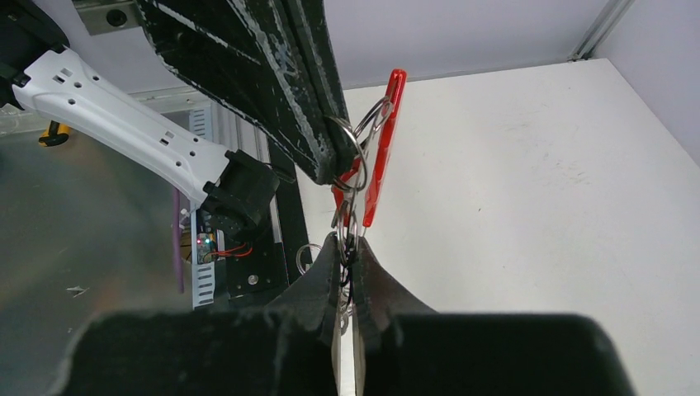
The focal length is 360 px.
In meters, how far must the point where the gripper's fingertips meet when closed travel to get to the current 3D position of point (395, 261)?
0.379

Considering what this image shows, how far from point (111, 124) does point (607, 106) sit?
0.824 metres

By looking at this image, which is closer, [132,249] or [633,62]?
[132,249]

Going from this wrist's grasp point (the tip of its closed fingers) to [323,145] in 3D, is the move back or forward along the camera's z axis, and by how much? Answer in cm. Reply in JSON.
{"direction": "back", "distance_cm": 4.9}

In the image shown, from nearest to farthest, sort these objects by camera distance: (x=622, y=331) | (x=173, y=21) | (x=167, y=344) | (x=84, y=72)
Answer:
(x=167, y=344) → (x=173, y=21) → (x=84, y=72) → (x=622, y=331)

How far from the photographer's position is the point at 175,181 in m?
0.403

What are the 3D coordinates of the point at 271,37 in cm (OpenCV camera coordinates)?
(-2.0, -4.2, 9.1)

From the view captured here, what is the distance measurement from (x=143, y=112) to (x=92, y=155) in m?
0.281

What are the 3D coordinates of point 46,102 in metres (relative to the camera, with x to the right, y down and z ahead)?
(-0.284, -0.092, 0.329)

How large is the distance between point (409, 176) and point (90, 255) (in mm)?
488

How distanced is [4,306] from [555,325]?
65.0cm

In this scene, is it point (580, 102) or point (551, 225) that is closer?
point (551, 225)

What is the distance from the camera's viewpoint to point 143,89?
64.3 cm

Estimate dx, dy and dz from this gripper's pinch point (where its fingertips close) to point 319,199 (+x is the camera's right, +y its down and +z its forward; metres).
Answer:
(-0.047, -0.020, 0.410)

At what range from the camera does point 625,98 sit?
0.702 metres

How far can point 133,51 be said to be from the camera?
22.92 inches

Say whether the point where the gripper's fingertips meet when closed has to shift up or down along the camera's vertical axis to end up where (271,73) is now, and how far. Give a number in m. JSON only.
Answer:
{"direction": "up", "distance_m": 0.052}

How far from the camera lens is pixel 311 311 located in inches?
2.94

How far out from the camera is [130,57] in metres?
0.588

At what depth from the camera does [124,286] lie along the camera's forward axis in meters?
0.480

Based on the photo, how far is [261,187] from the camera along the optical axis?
1.400 feet

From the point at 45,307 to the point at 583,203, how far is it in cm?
80.1

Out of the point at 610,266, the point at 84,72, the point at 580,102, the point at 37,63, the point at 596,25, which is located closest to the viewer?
the point at 37,63

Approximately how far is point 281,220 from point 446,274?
25.6cm

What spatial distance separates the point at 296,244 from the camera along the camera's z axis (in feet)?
1.720

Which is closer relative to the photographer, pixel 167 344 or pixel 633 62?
pixel 167 344

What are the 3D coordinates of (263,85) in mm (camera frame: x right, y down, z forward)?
(-25, -34, 103)
